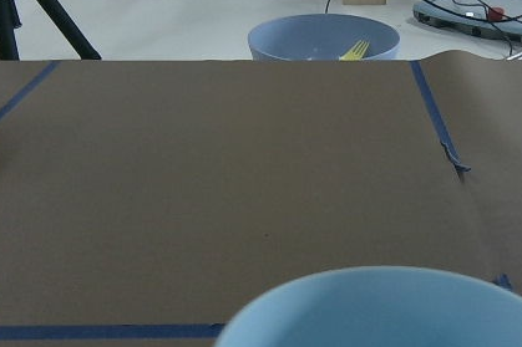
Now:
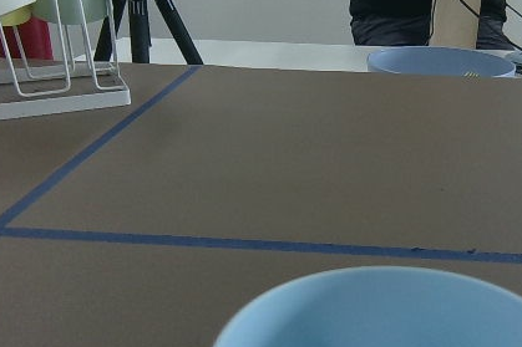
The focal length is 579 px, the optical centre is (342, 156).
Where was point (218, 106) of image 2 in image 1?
[65, 123]
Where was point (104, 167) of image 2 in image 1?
out of view
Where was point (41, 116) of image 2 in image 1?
out of view
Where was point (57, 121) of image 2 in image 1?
out of view
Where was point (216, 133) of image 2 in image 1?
[51, 166]
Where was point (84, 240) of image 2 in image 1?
out of view
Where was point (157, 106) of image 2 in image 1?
out of view
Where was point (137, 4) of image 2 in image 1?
out of view
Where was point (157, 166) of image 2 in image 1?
out of view
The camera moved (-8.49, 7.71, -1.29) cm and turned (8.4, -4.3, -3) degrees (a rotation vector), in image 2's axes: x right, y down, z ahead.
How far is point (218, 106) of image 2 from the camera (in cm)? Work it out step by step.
Same point in image 1: (65, 123)
Lens distortion: small
Without the rotation = (65, 123) rotated by (-8.4, 4.3, 3) degrees = (116, 195)
Disparity in x = 116 - 218 = -102 px
Pixels from centre = 116 - 342 = -226 px
Depth = (focal length * move right - pixels from centre * move ahead) / disparity = (579 * (-8.49) - (-226) * (-1.29)) / (-102) = (-4915.71 - 291.54) / (-102) = -5207.25 / (-102) = 51.1 cm
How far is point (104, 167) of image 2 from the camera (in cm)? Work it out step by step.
Same point in image 1: out of view, so can't triangulate
Estimated depth ≈ 38.6 cm
